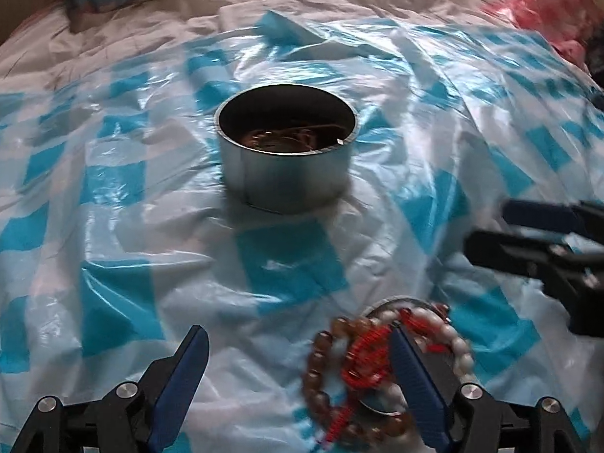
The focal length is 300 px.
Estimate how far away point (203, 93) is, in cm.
29.0
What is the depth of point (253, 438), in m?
0.127
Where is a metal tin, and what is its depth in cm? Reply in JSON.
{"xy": [275, 181], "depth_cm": 18.2}
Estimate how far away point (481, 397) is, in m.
0.066
